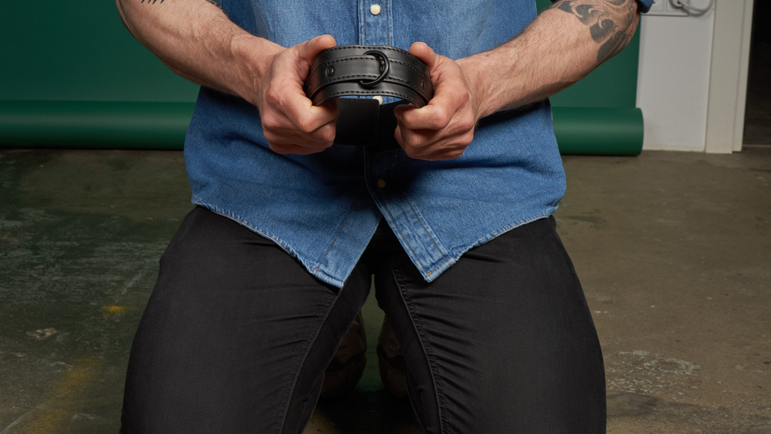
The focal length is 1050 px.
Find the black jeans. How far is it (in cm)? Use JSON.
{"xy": [298, 324], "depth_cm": 119.2}
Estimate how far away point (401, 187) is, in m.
1.229
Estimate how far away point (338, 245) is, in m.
1.222
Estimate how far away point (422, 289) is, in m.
1.217
